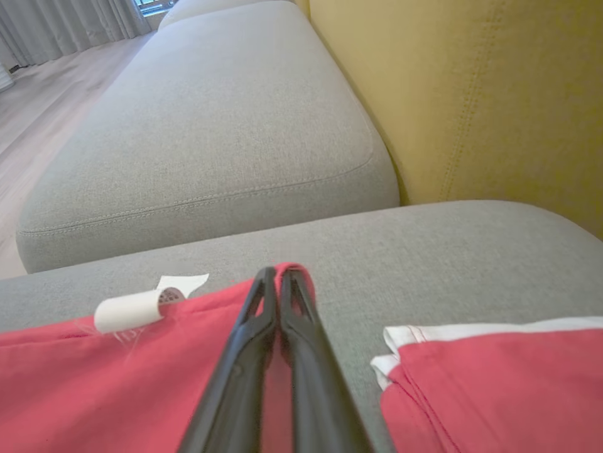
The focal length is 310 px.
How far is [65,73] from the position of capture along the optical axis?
2.341 meters

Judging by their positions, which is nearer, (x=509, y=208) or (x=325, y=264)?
(x=325, y=264)

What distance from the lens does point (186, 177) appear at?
38.7cm

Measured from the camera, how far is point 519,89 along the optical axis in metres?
0.291

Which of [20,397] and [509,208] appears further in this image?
[509,208]

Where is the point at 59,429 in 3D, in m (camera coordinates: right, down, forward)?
(-0.112, 0.094, 0.124)

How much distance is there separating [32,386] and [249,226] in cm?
26.8

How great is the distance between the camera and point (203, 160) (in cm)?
40.0

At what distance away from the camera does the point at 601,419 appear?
11.8cm

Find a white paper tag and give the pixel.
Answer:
(136,309)

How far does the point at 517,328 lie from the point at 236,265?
0.188 m

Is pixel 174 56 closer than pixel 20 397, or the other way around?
pixel 20 397

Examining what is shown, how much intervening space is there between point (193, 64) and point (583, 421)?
0.760m

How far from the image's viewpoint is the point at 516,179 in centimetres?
35.2

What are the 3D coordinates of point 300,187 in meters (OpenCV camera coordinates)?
(-0.002, -0.046, 0.381)

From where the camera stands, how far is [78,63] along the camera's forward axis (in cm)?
248.1

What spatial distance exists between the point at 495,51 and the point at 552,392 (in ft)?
0.874

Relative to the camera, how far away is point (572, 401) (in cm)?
12.4
